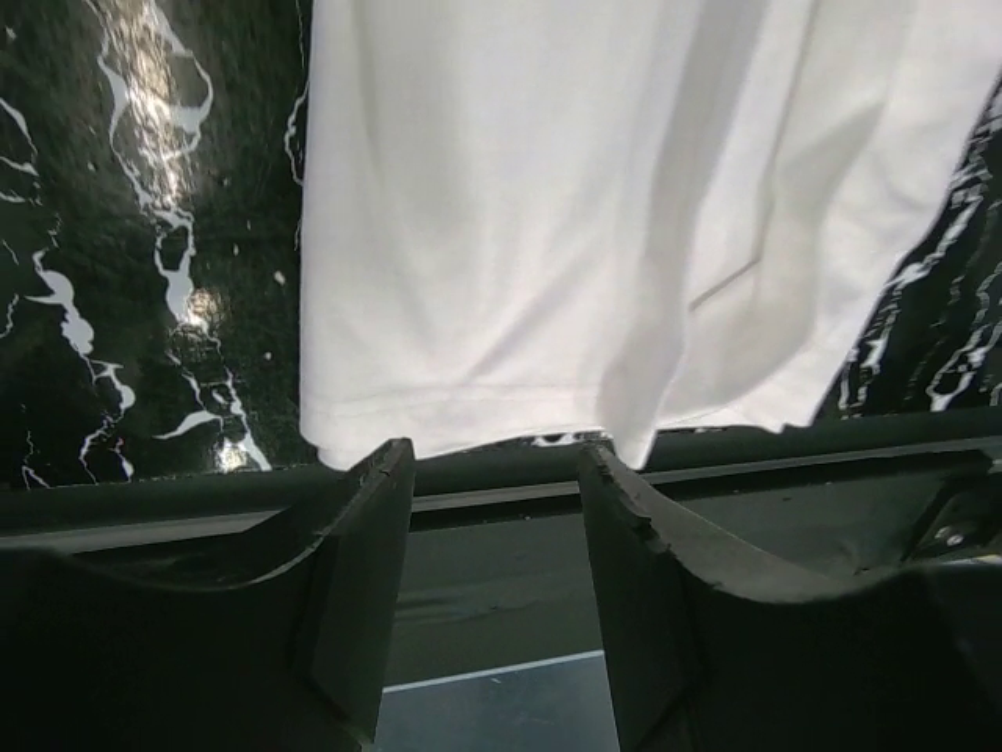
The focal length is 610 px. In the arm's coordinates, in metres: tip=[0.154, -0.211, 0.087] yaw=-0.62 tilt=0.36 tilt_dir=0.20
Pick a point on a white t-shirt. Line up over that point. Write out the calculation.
White t-shirt: pixel (628, 218)
Spot straight below the gripper: (441, 308)
Offset right in the picture ≈ 0.067 m
Offset up in the picture ≈ 0.027 m
Picture right, in the arm's axes = (cos(yaw), sin(yaw)) = (cos(-0.62), sin(-0.62)) = (0.814, -0.581)
Picture up, in the arm's axes = (-sin(yaw), cos(yaw)) = (0.581, 0.814)
Move = offset right * picture right + offset up * picture up = 0.067 * (0.814, -0.581) + 0.027 * (0.581, 0.814) = (0.070, -0.017) m
Goal = tip + move = (0.154, -0.211) + (0.070, -0.017) = (0.224, -0.228) m
Length of the move = sqrt(0.070^2 + (-0.017)^2) = 0.072 m
Lined up before the move (within 0.02 m)? 0.072 >= 0.02, so no
